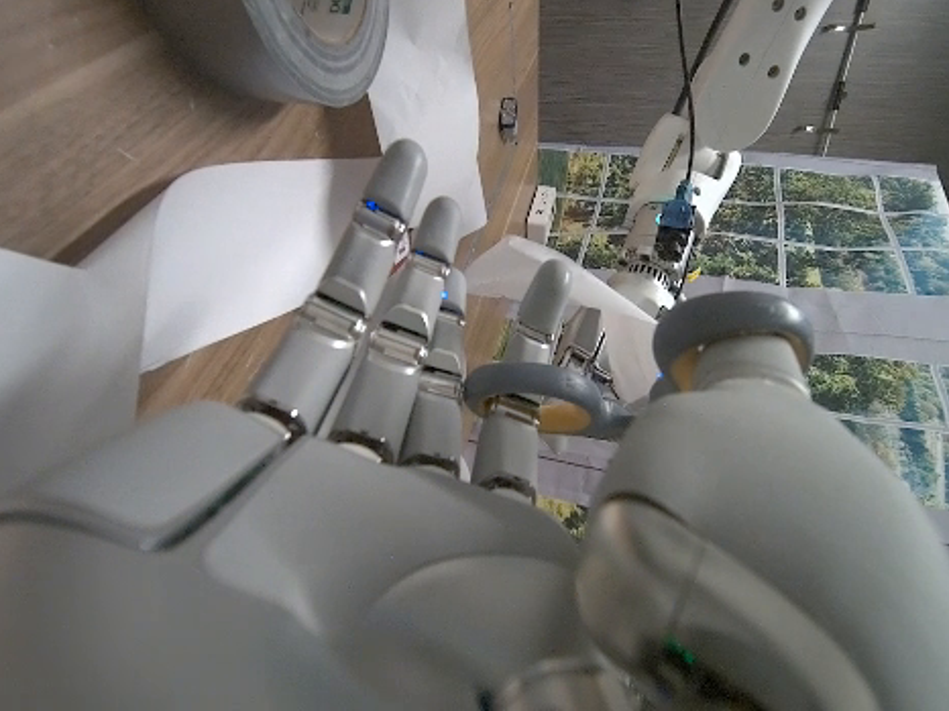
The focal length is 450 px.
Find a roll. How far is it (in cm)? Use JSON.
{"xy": [282, 35], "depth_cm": 18.6}
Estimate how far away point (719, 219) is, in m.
1.00
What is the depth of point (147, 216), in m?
0.17
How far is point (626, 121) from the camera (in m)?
1.90
